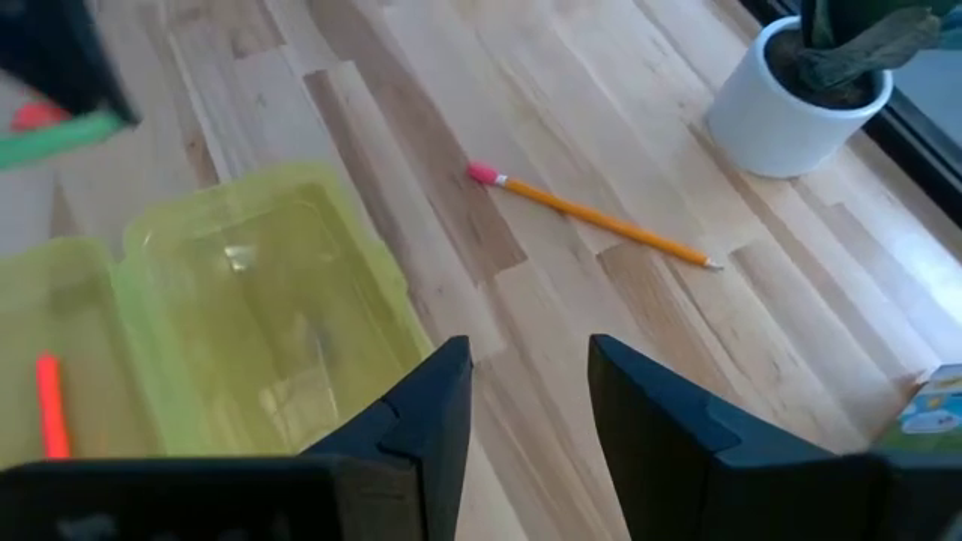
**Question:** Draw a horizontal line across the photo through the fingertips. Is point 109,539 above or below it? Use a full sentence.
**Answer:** In the photo, point 109,539 is below the fingertips.

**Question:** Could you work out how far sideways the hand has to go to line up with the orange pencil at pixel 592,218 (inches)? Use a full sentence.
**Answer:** To line the gripper up with the orange pencil at pixel 592,218, it needs to move 2.6 inches to the right.

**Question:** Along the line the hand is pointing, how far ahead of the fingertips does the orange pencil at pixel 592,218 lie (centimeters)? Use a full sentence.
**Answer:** Depth-wise, along the approach, the orange pencil at pixel 592,218 lies in front of the fingers by 26.3 centimeters.

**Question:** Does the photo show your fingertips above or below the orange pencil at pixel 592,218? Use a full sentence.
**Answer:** In the photo, the fingertips are below the orange pencil at pixel 592,218.

